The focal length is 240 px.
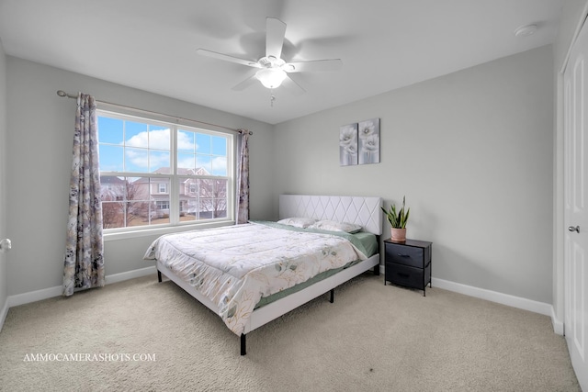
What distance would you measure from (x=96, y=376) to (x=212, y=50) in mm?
2770

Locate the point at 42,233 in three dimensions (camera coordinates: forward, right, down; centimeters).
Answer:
(262, -279, 42)

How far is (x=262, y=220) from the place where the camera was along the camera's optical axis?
4.60m

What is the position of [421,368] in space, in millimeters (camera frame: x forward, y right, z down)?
(1586, 855, 1160)

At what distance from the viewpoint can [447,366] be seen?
1.60 metres

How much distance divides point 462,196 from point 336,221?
1620mm

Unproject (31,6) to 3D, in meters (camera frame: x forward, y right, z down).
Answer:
(1.78, -1.97, -1.42)

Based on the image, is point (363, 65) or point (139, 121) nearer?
point (363, 65)

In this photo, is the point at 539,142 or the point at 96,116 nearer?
the point at 539,142

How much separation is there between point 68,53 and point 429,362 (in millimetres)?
4194

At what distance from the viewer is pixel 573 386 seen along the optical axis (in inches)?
56.2

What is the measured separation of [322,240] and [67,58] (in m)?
3.35

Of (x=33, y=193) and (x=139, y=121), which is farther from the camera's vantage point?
(x=139, y=121)

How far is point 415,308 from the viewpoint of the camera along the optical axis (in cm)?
241

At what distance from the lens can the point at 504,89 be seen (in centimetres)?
244

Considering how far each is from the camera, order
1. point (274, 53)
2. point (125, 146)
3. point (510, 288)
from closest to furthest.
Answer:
1. point (274, 53)
2. point (510, 288)
3. point (125, 146)

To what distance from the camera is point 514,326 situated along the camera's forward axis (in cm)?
205

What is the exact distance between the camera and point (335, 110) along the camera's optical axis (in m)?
3.91

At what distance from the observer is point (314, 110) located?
13.6ft

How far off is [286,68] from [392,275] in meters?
2.61

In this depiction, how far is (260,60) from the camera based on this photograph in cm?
206

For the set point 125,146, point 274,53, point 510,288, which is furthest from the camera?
point 125,146

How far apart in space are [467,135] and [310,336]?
106 inches
